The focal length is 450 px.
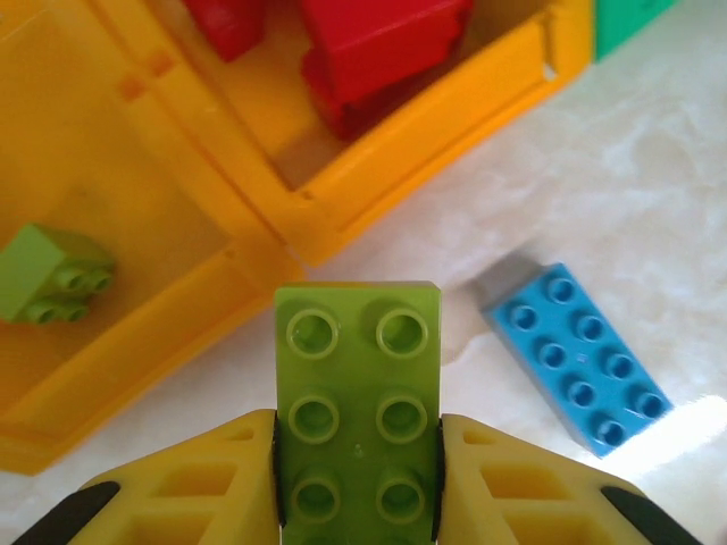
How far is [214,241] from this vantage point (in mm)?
183

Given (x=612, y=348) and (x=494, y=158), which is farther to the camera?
(x=494, y=158)

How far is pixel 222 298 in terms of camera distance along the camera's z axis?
0.469ft

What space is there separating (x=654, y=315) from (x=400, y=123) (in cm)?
12.6

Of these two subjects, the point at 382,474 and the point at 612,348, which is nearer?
the point at 382,474

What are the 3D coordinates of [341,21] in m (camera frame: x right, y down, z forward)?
(-0.004, -0.069, 0.120)

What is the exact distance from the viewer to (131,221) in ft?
0.61

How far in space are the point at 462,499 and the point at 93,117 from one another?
0.677ft

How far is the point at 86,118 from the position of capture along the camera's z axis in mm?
190

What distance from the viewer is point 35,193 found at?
189mm

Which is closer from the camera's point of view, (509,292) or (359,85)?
(359,85)

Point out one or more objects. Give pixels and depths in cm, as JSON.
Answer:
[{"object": "blue lego", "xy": [579, 358], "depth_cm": 15.5}, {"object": "table", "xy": [682, 170], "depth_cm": 17.6}]

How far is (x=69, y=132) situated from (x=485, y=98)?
17.2cm

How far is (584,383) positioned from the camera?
0.15 m

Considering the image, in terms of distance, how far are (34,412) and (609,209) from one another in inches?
8.59

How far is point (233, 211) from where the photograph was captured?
123 millimetres

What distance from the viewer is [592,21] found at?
140 mm

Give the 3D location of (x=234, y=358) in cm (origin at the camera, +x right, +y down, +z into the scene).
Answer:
(-5.0, 3.3, 18.3)
